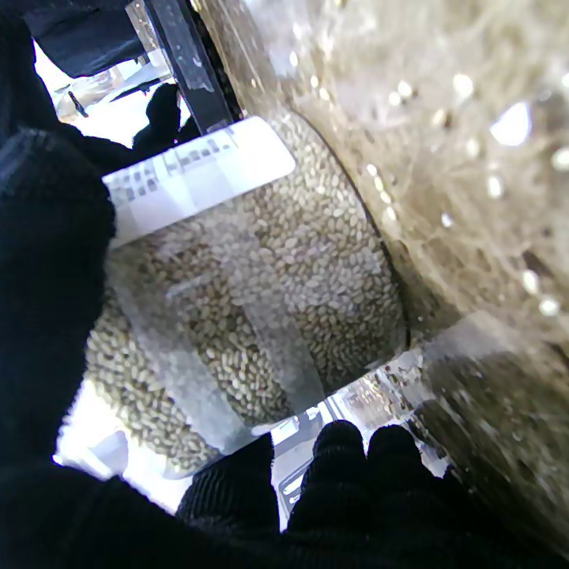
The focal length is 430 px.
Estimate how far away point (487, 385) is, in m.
0.084
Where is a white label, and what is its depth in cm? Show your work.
Position in the image: (232, 160)
Opposite edges: (179, 146), (205, 209)
Size in the image = √((205 - 179)² + (209 - 146)²) = 68 px
Actual size ≈ 1.5 cm
Distance from the camera = focal length · actual size / size in the image = 430 · 1.5 / 68 = 9.5 cm
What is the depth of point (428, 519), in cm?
9.5
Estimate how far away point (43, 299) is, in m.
0.060
